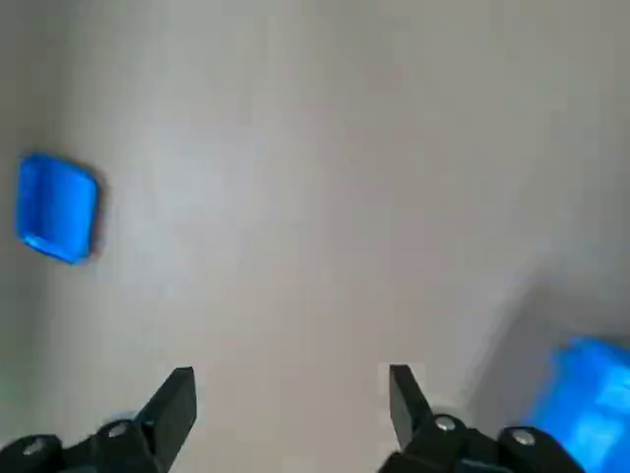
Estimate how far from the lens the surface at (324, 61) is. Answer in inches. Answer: The depth is 12.8 in.
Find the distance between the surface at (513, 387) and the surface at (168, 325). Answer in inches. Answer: That's roughly 13.9 in.
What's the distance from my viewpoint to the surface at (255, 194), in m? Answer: That's 0.363 m.
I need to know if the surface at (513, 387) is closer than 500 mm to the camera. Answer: yes
